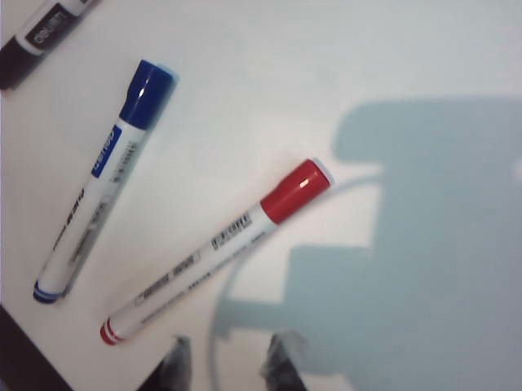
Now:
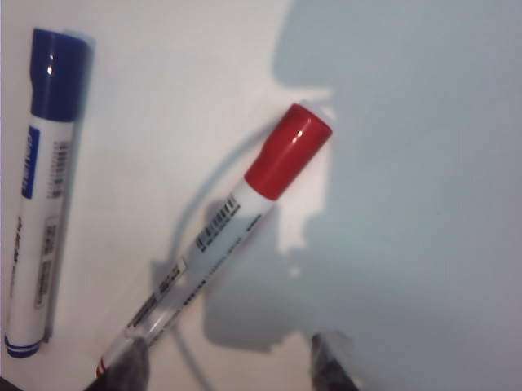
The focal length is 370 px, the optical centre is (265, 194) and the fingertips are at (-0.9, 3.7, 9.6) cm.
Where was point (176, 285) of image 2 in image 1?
[187, 271]
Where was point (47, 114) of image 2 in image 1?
[130, 120]
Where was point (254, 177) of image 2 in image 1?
[267, 204]
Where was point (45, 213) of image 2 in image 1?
[103, 191]
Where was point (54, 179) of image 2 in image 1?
[119, 168]
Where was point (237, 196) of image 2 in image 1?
[251, 214]
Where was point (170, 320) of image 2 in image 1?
[174, 299]
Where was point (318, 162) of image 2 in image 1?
[314, 205]
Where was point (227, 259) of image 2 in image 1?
[231, 261]
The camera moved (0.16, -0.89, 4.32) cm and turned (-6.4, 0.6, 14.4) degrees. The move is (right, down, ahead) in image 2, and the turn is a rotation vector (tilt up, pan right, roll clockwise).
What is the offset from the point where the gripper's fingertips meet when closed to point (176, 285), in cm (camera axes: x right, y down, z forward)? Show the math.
In image 1: (187, 271)
Lens distortion: small
Without the rotation = (187, 271) rotated by (6.4, -0.6, -14.4) degrees = (201, 246)
Shift in y = 246 - 285 = -39 px
Pixels from centre = 246 - 194 = 52 px
Depth = (focal length * move down - pixels from centre * move ahead) / shift = (370 * (-0.89) - 52 * 4.32) / (-39) = (-329.3 - 224.64) / (-39) = -553.94 / (-39) = 14.2 cm
Right of the camera = (x - centre x) * depth / focal length = (176 - 265) * 14.2 / 370 = -3.4 cm
Down from the camera = (y - centre y) * depth / focal length = (285 - 194) * 14.2 / 370 = 3.5 cm
Offset = (right, down, depth) - fingertips = (-3.4, 3.5, 14.2) - (-0.9, 3.7, 9.6) = (-2.5, -0.2, 4.6) cm
Between the fingers? no
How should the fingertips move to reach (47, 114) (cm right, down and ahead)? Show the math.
In image 1: (130, 120)
Lens distortion: small
Without the rotation = (130, 120) rotated by (6.4, -0.6, -14.4) degrees = (103, 114)
Shift in x = 103 - 47 = 56 px
Pixels from centre = 103 - 265 = -162 px
Depth = (focal length * move right - pixels from centre * move ahead) / shift = (370 * 0.16 - (-162) * 4.32) / 56 = (59.2 - (-699.84)) / 56 = 759.04 / 56 = 13.6 cm
Right of the camera = (x - centre x) * depth / focal length = (47 - 265) * 13.6 / 370 = -8.0 cm
Down from the camera = (y - centre y) * depth / focal length = (114 - 194) * 13.6 / 370 = -2.9 cm
Offset = (right, down, depth) - fingertips = (-8.0, -2.9, 13.6) - (-0.9, 3.7, 9.6) = (-7.1, -6.6, 4.0) cm
Between the fingers? no
